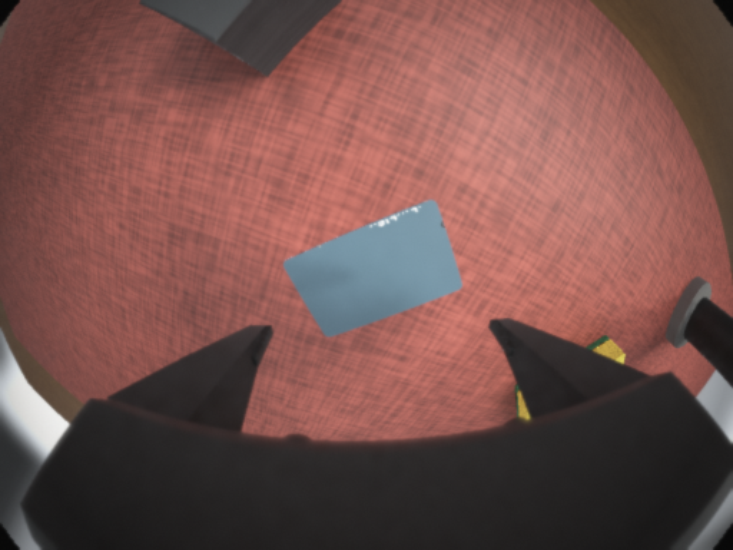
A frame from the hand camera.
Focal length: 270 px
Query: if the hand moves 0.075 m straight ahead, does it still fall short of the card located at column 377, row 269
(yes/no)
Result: no
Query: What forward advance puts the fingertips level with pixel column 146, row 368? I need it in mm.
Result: roughly 55 mm
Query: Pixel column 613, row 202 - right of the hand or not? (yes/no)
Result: yes
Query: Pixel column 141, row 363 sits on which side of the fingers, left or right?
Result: left
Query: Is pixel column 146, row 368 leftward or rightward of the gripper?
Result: left
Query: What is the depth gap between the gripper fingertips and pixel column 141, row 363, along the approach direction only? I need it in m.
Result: roughly 0.055 m
